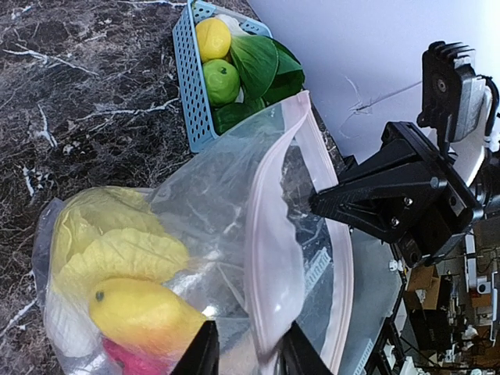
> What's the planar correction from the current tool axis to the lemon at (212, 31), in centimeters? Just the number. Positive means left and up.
(5.3, 16.3)
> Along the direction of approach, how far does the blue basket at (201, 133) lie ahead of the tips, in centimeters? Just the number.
32.2
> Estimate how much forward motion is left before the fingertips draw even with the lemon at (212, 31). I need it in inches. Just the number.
15.1
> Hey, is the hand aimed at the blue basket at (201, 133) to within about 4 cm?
no
